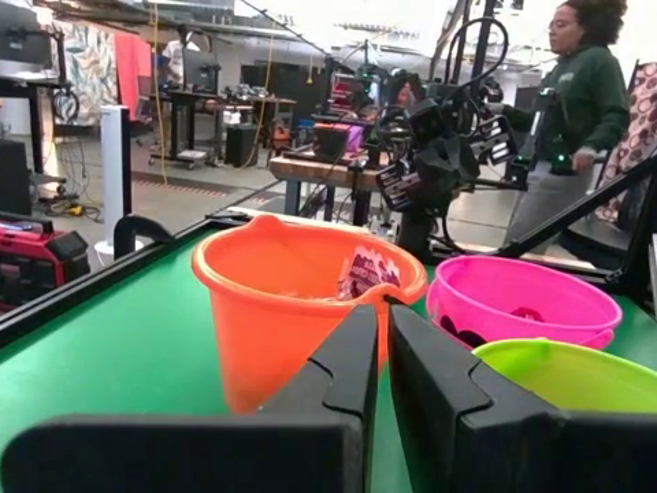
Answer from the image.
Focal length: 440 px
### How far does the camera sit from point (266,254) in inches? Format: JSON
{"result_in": 15.0}

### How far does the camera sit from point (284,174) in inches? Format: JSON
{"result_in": 73.7}

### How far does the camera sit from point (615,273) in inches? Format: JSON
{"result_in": 28.2}

